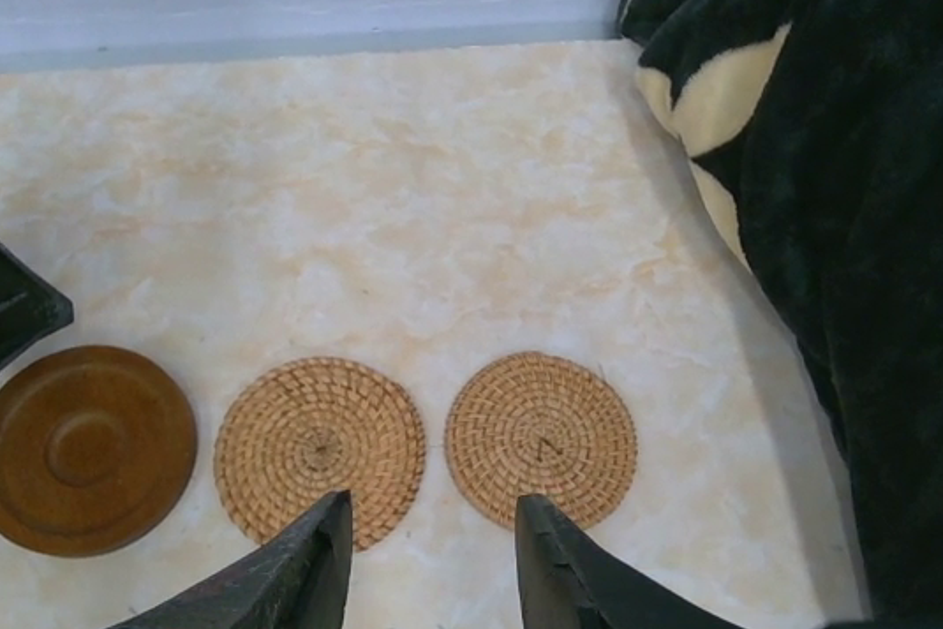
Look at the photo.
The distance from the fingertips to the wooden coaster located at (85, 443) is 0.269 metres.
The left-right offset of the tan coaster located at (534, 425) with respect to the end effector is 0.048 metres to the right.
